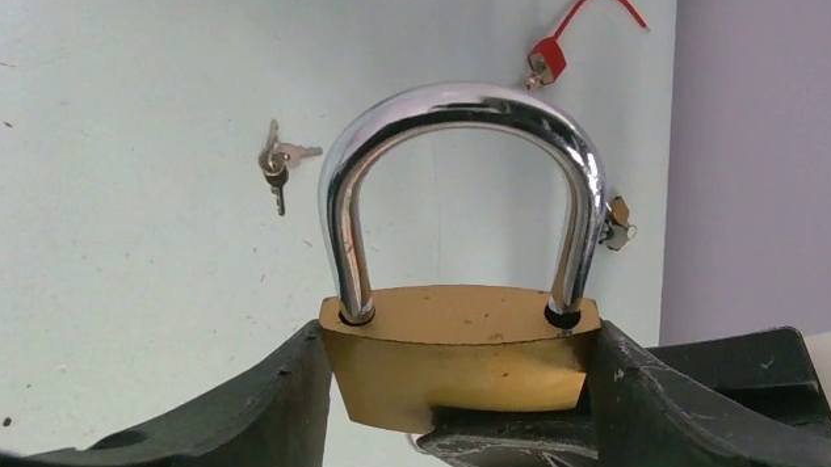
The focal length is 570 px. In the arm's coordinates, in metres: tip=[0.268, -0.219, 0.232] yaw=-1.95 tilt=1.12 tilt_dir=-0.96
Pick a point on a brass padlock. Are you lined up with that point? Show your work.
Brass padlock: pixel (479, 348)
Going straight down, the gripper lands at: (468, 339)
Error right in the picture ≈ -0.014 m
Error up in the picture ≈ 0.001 m
Picture right, in the arm's axes = (cos(yaw), sin(yaw)) = (cos(-1.95), sin(-1.95)) = (-0.370, -0.929)
Picture up, in the arm's axes = (-sin(yaw), cos(yaw)) = (0.929, -0.370)
Move = error right · picture right + error up · picture up = -0.014 · (-0.370, -0.929) + 0.001 · (0.929, -0.370) = (0.006, 0.013) m
New position = tip + move = (0.268, -0.219) + (0.006, 0.013) = (0.274, -0.206) m
Length of the move = √(0.006² + 0.013²) = 0.014 m
Lined up (within 0.02 m)? 0.014 < 0.02, so yes
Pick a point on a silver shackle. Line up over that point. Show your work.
Silver shackle: pixel (448, 105)
Going straight down, the gripper lands at: (468, 339)
Error right in the picture ≈ -0.041 m
Error up in the picture ≈ 0.047 m
Picture right, in the arm's axes = (cos(yaw), sin(yaw)) = (cos(-1.95), sin(-1.95)) = (-0.370, -0.929)
Picture up, in the arm's axes = (-sin(yaw), cos(yaw)) = (0.929, -0.370)
Move = error right · picture right + error up · picture up = -0.041 · (-0.370, -0.929) + 0.047 · (0.929, -0.370) = (0.059, 0.021) m
New position = tip + move = (0.268, -0.219) + (0.059, 0.021) = (0.327, -0.198) m
Length of the move = √(0.059² + 0.021²) = 0.063 m
Lined up to begin with (within 0.02 m)? 0.063 ≥ 0.02, so no
